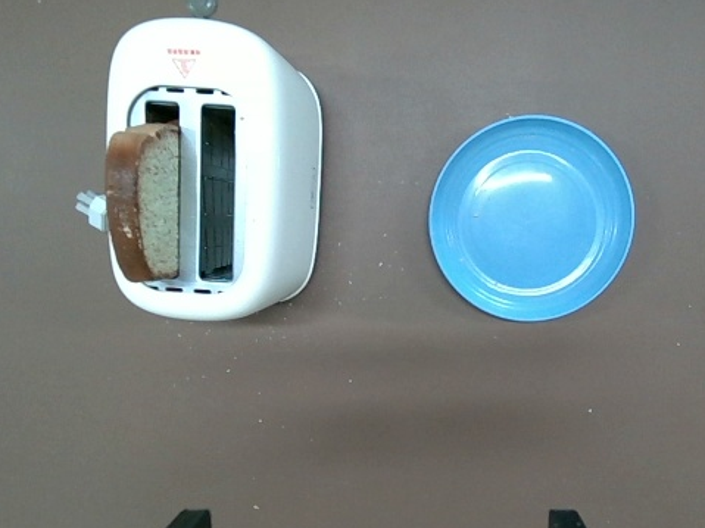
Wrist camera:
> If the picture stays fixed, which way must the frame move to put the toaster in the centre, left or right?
left
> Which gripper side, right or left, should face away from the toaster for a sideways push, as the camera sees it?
right
